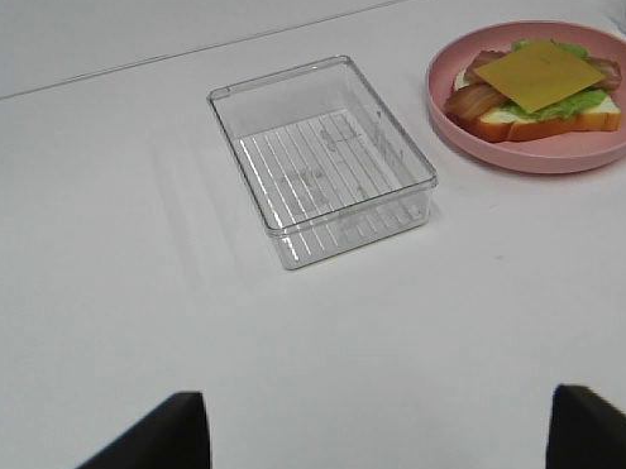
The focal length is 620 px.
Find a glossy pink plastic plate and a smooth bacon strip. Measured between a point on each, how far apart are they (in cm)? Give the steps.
Glossy pink plastic plate: at (564, 153), depth: about 53.9 cm
Smooth bacon strip: at (469, 103), depth: about 55.2 cm
Gap in the image plane: about 9.2 cm
Depth gap = 55.2 - 53.9 = 1.3 cm
Straight-line distance = sqrt(gap in the image plane^2 + depth gap^2) = sqrt(9.2^2 + 1.3^2) = 9.3 cm
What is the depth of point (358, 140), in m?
0.568
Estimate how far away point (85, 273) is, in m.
0.477
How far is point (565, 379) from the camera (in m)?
0.402
